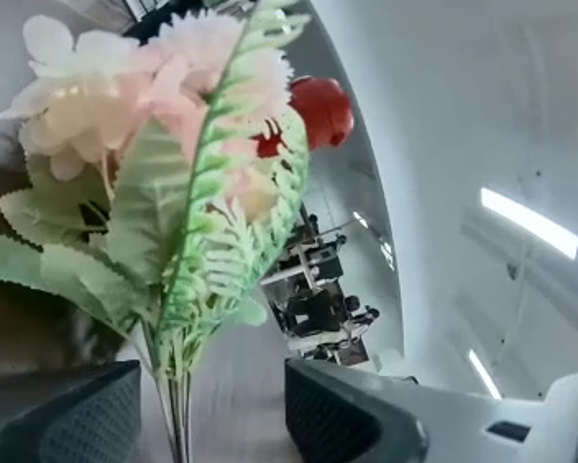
* **pixel (330, 35) behind the vase at (319, 110) (depth) (centimeters):** 241
